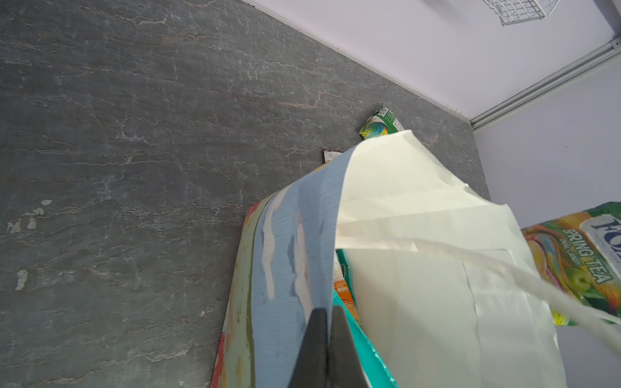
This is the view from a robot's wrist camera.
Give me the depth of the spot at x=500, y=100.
74.2 centimetres
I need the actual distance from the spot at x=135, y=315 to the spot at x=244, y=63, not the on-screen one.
37.5 centimetres
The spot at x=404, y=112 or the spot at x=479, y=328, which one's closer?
the spot at x=479, y=328
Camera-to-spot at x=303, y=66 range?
49.0 centimetres
